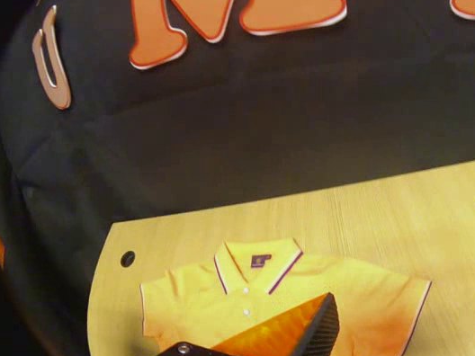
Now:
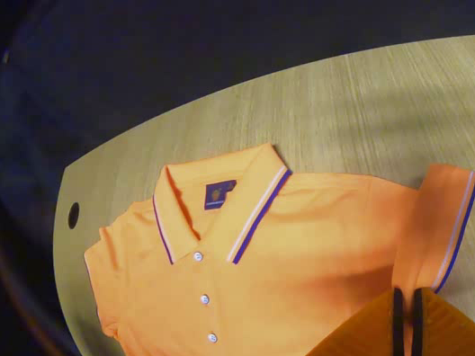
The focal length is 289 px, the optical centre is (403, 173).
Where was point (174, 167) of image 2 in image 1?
[230, 243]
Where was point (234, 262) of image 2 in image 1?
[269, 294]
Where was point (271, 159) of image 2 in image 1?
[292, 246]
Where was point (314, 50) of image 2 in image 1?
[316, 184]
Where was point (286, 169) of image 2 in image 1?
[300, 251]
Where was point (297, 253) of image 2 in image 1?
[305, 290]
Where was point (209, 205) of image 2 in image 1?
[254, 265]
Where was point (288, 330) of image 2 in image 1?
hidden
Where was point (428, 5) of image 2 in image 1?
[381, 160]
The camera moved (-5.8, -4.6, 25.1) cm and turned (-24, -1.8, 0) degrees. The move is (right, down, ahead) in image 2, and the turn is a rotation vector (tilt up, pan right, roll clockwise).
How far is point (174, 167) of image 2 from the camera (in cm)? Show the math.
Same point in image 1: (230, 243)
Lens distortion: too large to triangulate
Depth by eye ~ 26.2 cm
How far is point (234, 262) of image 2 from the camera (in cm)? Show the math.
Same point in image 1: (269, 294)
Lens distortion: too large to triangulate
Depth by eye ~ 20.8 cm
